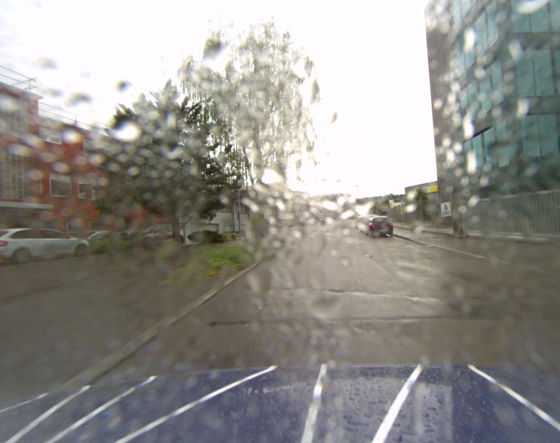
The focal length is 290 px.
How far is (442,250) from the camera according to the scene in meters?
11.6

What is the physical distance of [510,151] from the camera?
609 inches

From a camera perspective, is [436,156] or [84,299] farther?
[436,156]

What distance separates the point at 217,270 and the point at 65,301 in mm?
3145

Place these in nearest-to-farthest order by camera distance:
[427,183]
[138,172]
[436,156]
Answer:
1. [138,172]
2. [436,156]
3. [427,183]

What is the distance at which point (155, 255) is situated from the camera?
14996 millimetres

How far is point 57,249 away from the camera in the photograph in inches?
582

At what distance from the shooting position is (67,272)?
10.3 m

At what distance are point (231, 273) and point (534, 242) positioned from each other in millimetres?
11505

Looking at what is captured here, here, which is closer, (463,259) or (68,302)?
(68,302)

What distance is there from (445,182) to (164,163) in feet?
73.1

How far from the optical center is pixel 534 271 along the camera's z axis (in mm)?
6558

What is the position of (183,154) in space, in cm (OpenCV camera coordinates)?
(-465, -337, 1545)

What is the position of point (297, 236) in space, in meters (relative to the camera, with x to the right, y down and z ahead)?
(1.78, 1.33, 25.46)

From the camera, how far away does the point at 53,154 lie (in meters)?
22.8

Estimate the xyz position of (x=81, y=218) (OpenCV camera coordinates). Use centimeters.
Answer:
(-1441, -22, 2415)

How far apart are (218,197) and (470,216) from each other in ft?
44.2

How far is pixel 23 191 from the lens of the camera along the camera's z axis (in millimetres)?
18620

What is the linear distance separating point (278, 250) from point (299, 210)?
63.9 meters

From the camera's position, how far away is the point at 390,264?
30.6 feet

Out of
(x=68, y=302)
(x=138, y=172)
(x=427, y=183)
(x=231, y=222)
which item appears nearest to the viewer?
(x=68, y=302)

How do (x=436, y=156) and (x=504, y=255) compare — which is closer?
(x=504, y=255)

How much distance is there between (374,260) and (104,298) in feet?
26.7
